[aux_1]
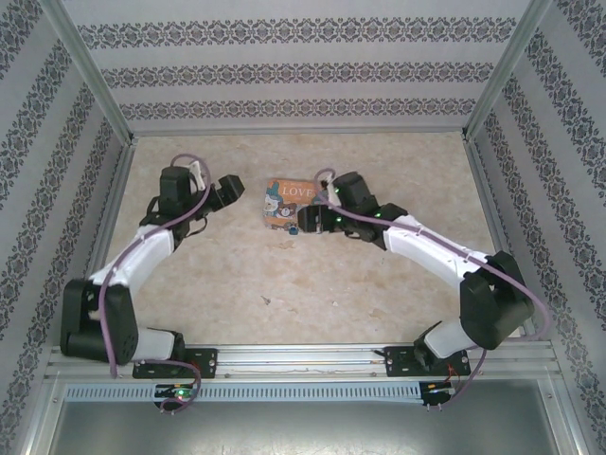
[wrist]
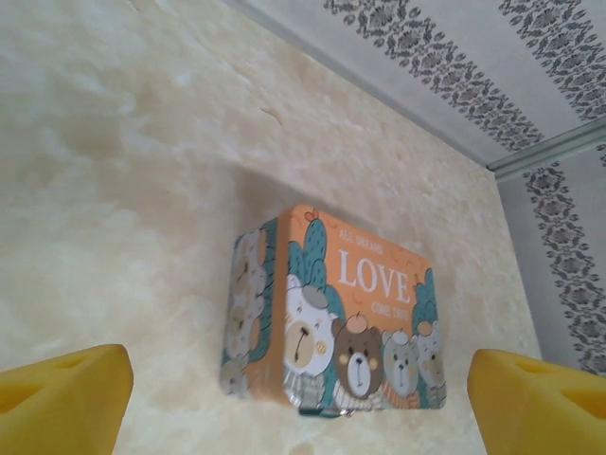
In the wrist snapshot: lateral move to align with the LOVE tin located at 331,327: 2 cm right.
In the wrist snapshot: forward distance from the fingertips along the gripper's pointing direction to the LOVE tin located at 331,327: 12 cm.
